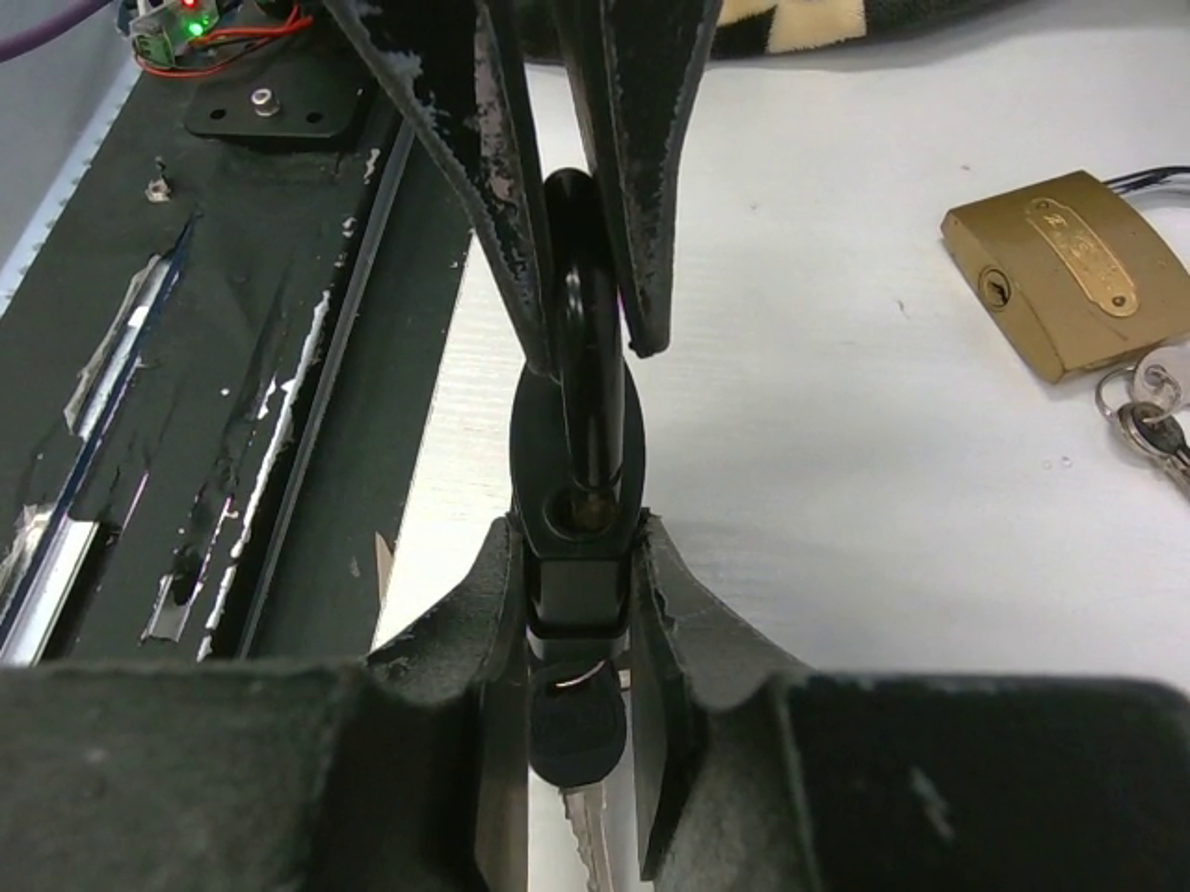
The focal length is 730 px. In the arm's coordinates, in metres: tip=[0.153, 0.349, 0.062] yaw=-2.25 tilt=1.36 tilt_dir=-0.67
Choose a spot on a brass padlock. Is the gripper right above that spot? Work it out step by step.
Brass padlock: pixel (1081, 283)
Spot straight below the gripper: (586, 530)
Error right in the picture ≈ 0.146 m
Error up in the picture ≈ 0.088 m
Picture right, in the arm's axes = (cos(yaw), sin(yaw)) = (cos(-2.25), sin(-2.25)) = (-0.628, -0.778)
Picture up, in the arm's axes = (-sin(yaw), cos(yaw)) = (0.778, -0.628)
Move = error right × picture right + error up × picture up = 0.146 × (-0.628, -0.778) + 0.088 × (0.778, -0.628) = (-0.023, -0.169) m
Target = tip + move = (0.153, 0.349) + (-0.023, -0.169) = (0.130, 0.180) m
Distance to move = √((-0.023)² + (-0.169)²) = 0.171 m
Lined up (within 0.02 m)? 0.171 ≥ 0.02, so no
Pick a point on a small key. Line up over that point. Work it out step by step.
Small key: pixel (1155, 435)
Spot straight below the gripper: (586, 530)
Error right in the picture ≈ 0.160 m
Error up in the picture ≈ 0.043 m
Picture right, in the arm's axes = (cos(yaw), sin(yaw)) = (cos(-2.25), sin(-2.25)) = (-0.628, -0.778)
Picture up, in the arm's axes = (-sin(yaw), cos(yaw)) = (0.778, -0.628)
Move = error right × picture right + error up × picture up = 0.160 × (-0.628, -0.778) + 0.043 × (0.778, -0.628) = (-0.067, -0.151) m
Target = tip + move = (0.153, 0.349) + (-0.067, -0.151) = (0.086, 0.198) m
Distance to move = √((-0.067)² + (-0.151)²) = 0.165 m
Lined up already (within 0.02 m)? 0.165 ≥ 0.02, so no
